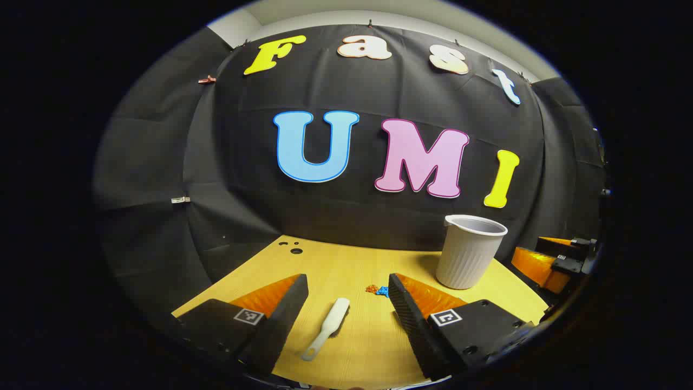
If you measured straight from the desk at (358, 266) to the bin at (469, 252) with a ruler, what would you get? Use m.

0.393 metres

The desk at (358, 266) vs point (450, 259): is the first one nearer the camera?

no

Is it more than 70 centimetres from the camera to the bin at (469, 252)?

no

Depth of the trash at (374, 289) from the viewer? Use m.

0.457 metres

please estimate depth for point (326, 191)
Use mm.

652 millimetres

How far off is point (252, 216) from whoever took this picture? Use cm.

72.2 centimetres

